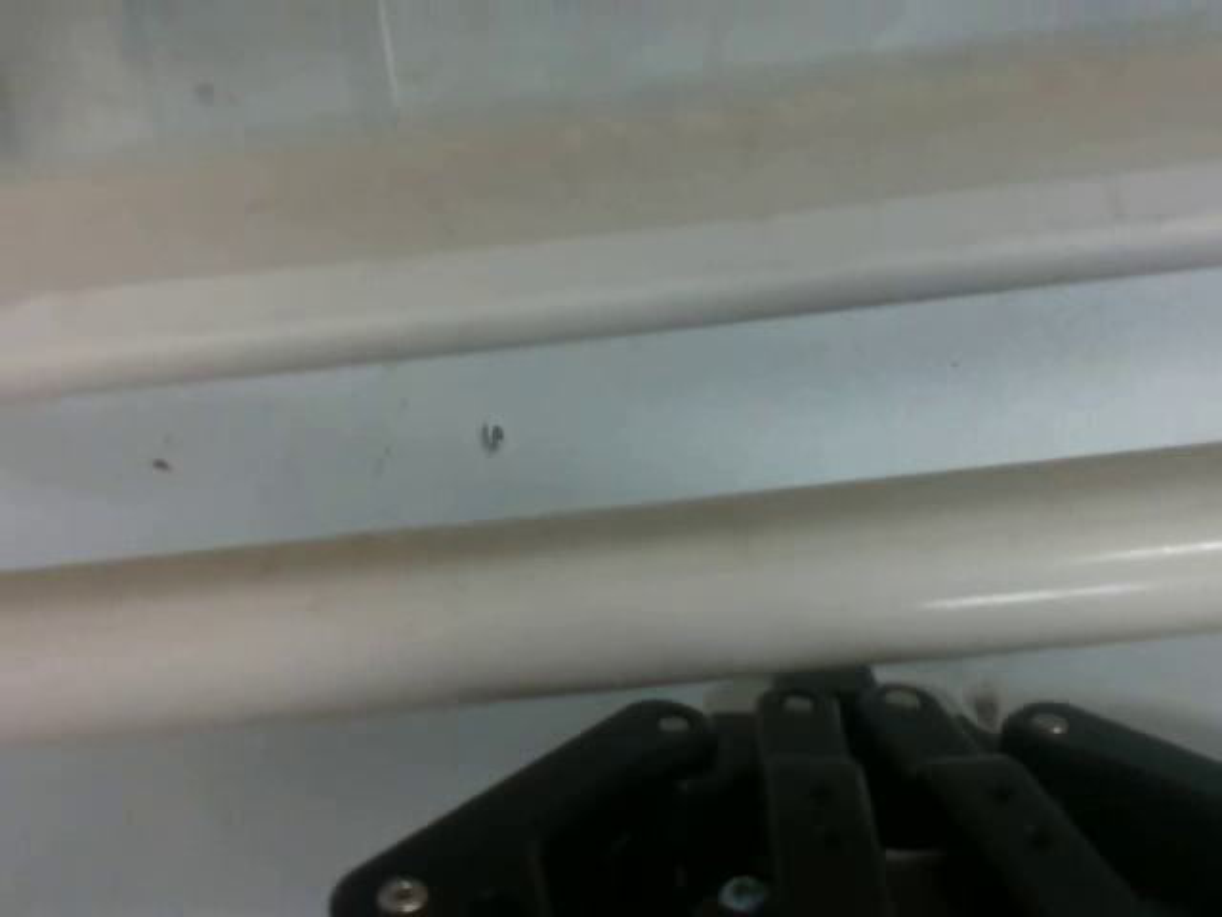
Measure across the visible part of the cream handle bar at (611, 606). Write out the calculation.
Real size ~ 2.1 cm
Edge pixels: (603, 516), (619, 685)
Size in pixels = sqrt((619 - 603)**2 + (685 - 516)**2) = 170 px
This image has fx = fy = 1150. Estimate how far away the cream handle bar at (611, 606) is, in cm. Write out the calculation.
Depth = focal length * real size / size in pixels = 1150 * 2.1 / 170 = 14.2 cm
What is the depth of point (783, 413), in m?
0.272
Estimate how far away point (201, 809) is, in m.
0.255
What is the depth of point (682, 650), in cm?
13.8
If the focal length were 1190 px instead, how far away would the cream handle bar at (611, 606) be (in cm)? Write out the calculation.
Depth = focal length * real size / size in pixels = 1190 * 2.1 / 170 = 14.7 cm
